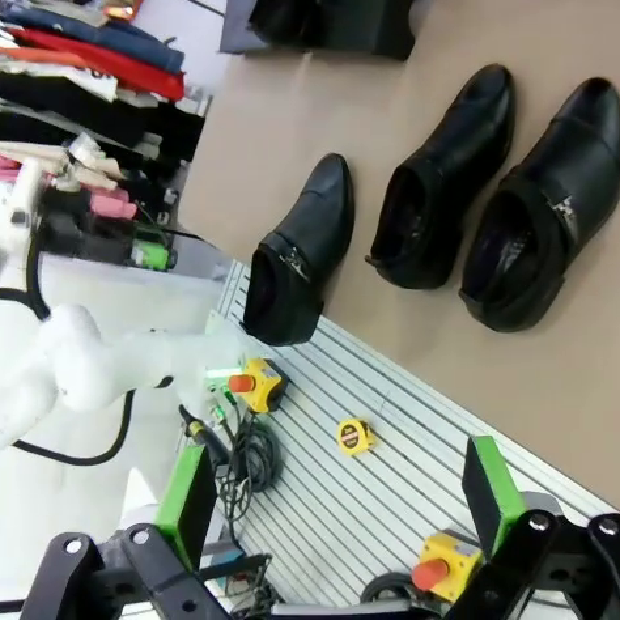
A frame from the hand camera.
> How wide is the glossy black leather dress shoe @ (297, 257), for grasping purposes, in inches? Format: JSON
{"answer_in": 4.1}
> How far from the camera would you say the glossy black leather dress shoe @ (297, 257) is, in inches? Format: JSON
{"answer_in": 23.8}
> What is the length of the glossy black leather dress shoe @ (297, 257) at its widest or tallest, whichever is longer, in inches? Format: JSON
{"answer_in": 10.6}
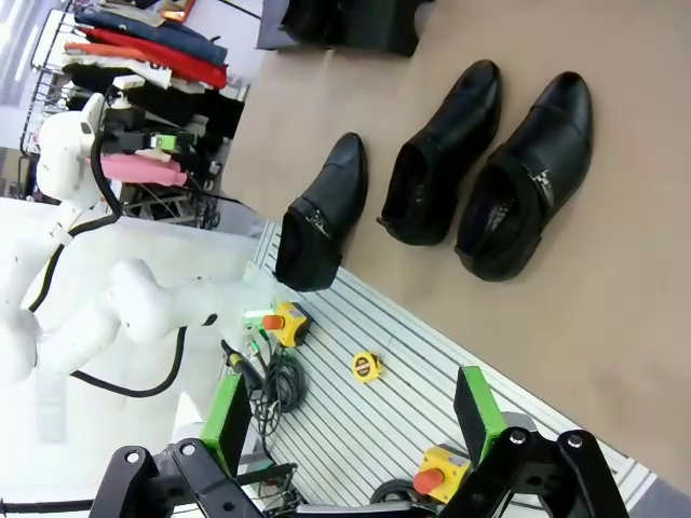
> How far from the camera would you say the glossy black leather dress shoe @ (322, 216) is, in inches? Format: JSON
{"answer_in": 23.8}
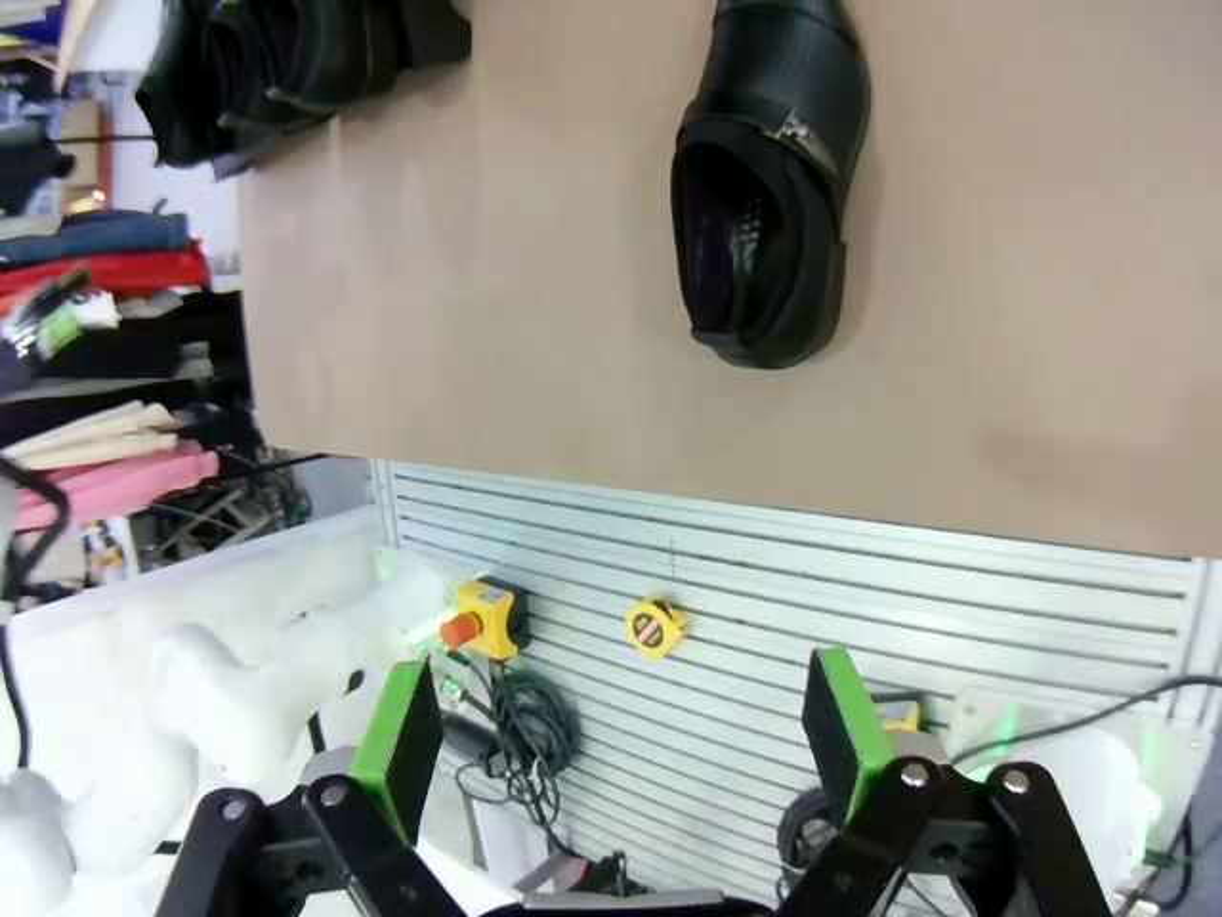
> How far from the camera would you say the shoe @ (778, 115) is, in inches? Format: JSON
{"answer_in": 12.4}
